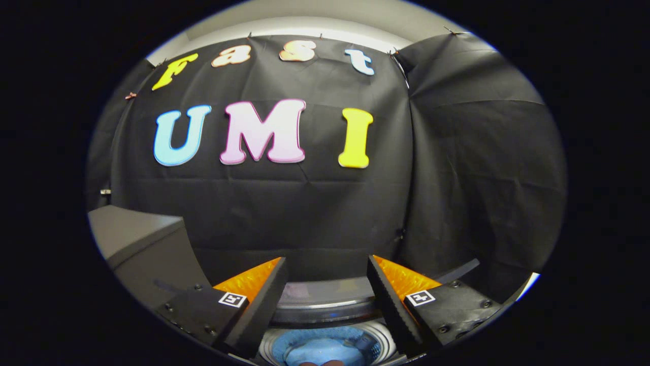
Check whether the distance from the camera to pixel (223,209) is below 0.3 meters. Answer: no
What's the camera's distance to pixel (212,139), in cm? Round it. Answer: About 44 centimeters.
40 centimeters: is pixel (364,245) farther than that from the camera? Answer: yes
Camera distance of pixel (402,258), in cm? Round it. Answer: That's 65 centimeters.
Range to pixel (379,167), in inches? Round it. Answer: 23 inches, roughly.
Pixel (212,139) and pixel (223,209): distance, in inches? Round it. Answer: My estimate is 11 inches.
